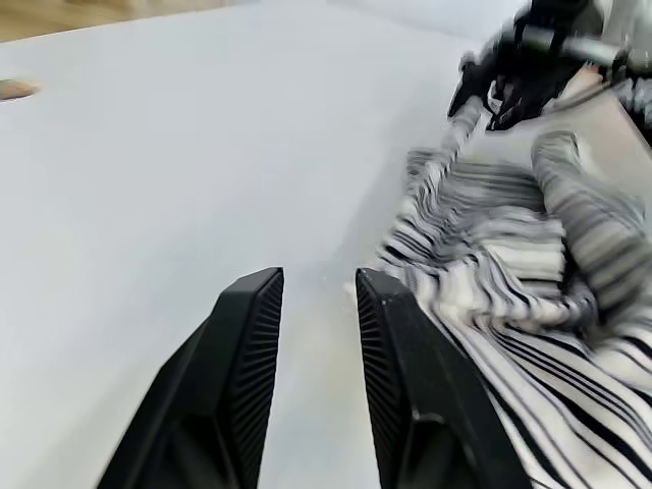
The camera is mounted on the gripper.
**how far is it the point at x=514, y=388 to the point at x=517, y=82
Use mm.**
About 248 mm apart.

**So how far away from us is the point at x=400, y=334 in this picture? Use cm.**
Approximately 6.3 cm.

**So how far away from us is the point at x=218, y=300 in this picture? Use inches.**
Approximately 2.8 in.

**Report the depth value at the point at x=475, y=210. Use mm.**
Somewhere near 232 mm.

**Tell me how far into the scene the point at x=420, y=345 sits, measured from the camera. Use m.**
It's 0.061 m away.

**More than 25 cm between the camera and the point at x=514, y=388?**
No.

